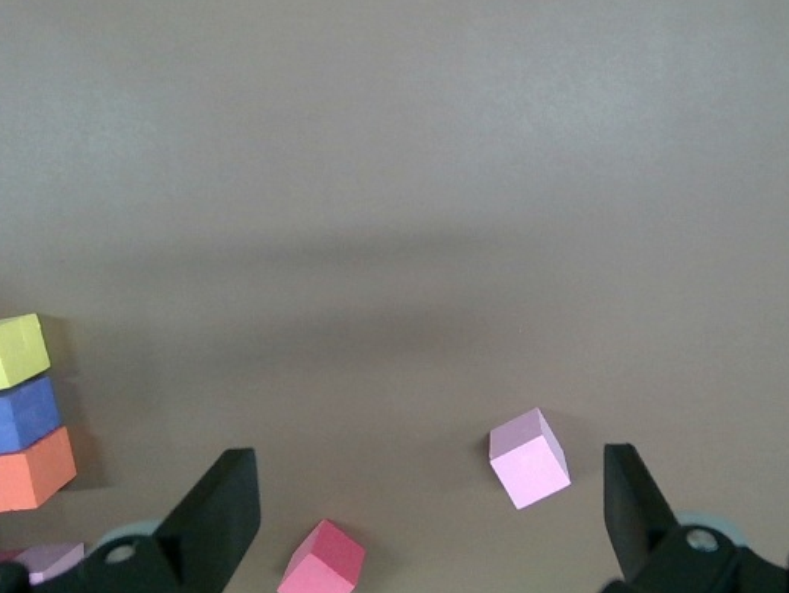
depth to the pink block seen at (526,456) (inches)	22.6
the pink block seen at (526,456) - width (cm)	6.6
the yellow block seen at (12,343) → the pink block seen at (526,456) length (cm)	53.2
